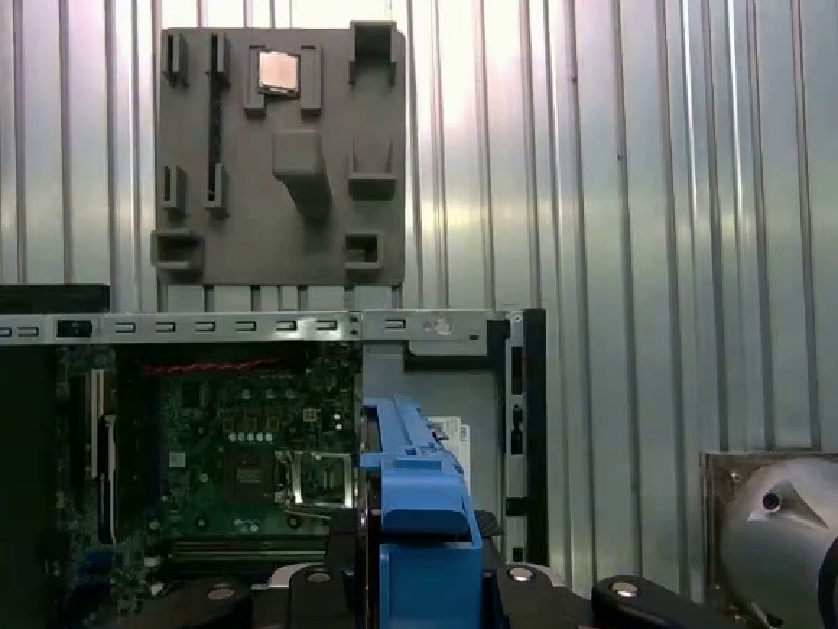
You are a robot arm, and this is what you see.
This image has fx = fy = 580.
Quick one: is the processor chip at [278, 71] under 0.74 inches wide? (Y/N) N.
What's the distance to the processor chip at [278, 71] from the camera position? In inches, please. No need to be exact. Spell it out. Nineteen inches.
